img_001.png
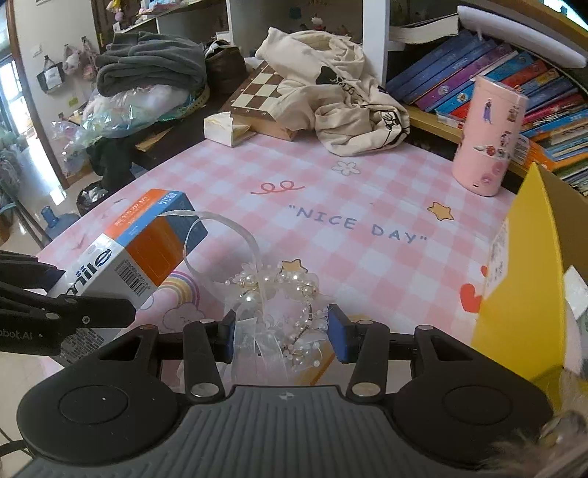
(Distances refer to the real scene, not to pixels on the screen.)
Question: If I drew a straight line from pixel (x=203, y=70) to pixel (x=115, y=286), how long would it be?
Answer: ~45.6 centimeters

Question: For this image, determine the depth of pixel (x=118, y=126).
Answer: ~36.2 centimeters

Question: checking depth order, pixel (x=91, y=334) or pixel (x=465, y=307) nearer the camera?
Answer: Pixel (x=91, y=334)

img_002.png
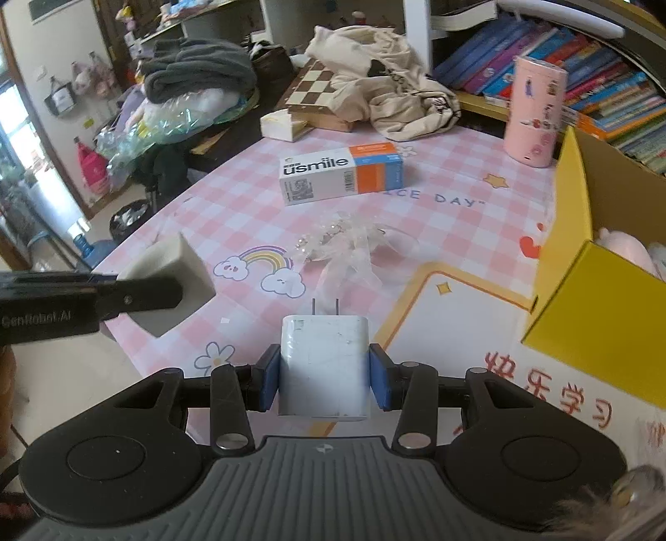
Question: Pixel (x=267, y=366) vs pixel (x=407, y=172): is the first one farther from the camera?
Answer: No

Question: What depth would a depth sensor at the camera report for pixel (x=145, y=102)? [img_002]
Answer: ~50.5 centimeters

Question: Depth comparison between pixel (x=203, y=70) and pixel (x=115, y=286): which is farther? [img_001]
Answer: Pixel (x=203, y=70)

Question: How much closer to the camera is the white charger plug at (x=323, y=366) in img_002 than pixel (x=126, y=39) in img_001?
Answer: 22.7 centimeters

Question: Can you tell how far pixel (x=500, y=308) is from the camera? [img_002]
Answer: ~24.5 centimeters

